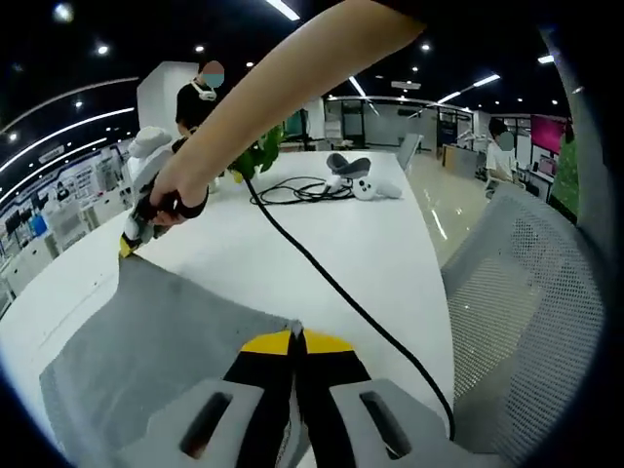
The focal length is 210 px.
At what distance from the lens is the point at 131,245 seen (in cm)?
21.8

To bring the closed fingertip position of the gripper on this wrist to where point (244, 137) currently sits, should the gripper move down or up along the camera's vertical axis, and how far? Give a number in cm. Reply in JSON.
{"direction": "up", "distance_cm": 14.2}

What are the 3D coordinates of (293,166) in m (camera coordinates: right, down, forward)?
(-0.062, -0.369, 1.039)

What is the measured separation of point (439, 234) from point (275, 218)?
6.952ft

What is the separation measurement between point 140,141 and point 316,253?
30.8 cm

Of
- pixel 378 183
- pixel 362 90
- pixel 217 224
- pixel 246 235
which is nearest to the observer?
pixel 246 235

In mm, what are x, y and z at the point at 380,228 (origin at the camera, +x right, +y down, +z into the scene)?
(147, -16, 389)

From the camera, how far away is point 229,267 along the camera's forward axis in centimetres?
30.9

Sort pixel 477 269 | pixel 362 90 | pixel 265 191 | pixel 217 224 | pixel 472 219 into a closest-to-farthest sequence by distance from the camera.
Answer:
1. pixel 477 269
2. pixel 217 224
3. pixel 265 191
4. pixel 472 219
5. pixel 362 90

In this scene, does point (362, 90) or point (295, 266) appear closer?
point (295, 266)

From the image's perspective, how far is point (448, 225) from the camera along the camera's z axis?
2.062m

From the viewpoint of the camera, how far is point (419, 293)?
0.232m

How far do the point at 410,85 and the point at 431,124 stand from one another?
1.405 m

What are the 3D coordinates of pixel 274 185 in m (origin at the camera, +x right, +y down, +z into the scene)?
(-0.111, -0.181, 0.711)

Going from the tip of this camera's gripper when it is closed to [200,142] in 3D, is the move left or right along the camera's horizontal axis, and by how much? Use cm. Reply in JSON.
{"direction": "left", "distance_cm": 9.9}

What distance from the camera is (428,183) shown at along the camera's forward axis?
11.355 feet

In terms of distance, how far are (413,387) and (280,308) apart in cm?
17.1

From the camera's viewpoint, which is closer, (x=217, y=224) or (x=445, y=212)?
(x=217, y=224)

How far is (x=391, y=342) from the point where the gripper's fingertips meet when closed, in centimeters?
11.8

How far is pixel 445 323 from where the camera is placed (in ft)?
0.601

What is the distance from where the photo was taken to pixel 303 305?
23.6cm

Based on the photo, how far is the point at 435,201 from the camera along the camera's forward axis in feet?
8.891

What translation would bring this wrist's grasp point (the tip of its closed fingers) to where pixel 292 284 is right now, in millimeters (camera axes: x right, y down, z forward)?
(-15, 12, 146)

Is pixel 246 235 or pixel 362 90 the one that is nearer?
pixel 246 235

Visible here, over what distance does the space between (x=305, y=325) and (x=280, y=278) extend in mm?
88

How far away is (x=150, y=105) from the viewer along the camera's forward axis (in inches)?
87.65

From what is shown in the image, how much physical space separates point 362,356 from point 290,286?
133mm
